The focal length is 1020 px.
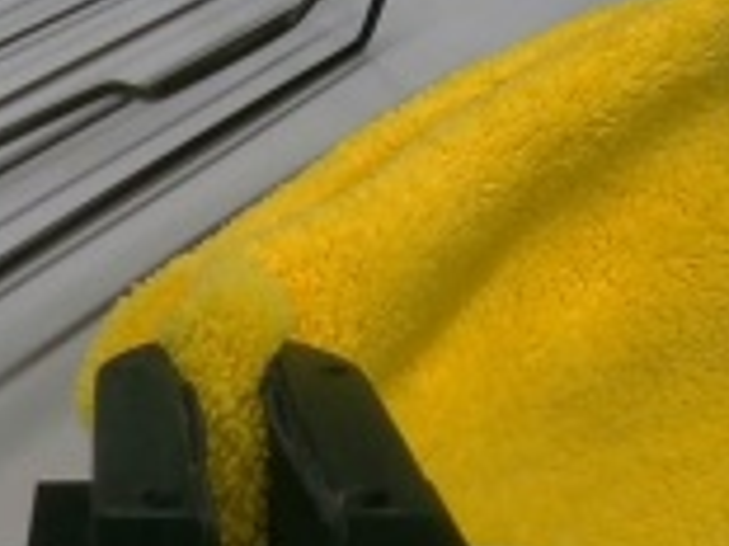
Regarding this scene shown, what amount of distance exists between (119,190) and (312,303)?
0.173 meters

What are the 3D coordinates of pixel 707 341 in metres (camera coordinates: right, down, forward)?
(0.046, 0.010, 0.155)

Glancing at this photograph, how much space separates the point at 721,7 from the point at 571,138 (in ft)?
0.102

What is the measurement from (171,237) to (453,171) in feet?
0.492

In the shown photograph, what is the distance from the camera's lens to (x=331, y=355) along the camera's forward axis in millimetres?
101

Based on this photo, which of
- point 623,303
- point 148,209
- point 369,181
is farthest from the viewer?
point 148,209

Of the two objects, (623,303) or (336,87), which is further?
(336,87)

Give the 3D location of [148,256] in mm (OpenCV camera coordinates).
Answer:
(-53, -4, 250)

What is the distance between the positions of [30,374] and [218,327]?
13.3 centimetres

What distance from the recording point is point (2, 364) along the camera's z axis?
0.215 m

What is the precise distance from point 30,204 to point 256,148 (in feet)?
0.223

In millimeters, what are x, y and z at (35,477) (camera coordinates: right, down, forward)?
(-66, 41, 197)

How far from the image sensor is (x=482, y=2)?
0.373m

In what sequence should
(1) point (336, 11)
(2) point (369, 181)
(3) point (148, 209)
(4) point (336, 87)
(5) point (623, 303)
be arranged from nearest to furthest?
(2) point (369, 181), (5) point (623, 303), (3) point (148, 209), (4) point (336, 87), (1) point (336, 11)

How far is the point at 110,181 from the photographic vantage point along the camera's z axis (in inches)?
10.48

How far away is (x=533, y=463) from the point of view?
139mm

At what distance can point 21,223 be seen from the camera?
0.810 feet

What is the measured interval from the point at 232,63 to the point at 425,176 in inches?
8.31

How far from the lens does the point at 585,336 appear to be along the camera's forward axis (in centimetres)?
14.0

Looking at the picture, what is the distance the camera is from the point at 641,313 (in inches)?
5.68

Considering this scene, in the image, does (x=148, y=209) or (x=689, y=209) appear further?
(x=148, y=209)

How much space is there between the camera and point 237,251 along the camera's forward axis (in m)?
0.105

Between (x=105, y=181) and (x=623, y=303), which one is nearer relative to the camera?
(x=623, y=303)
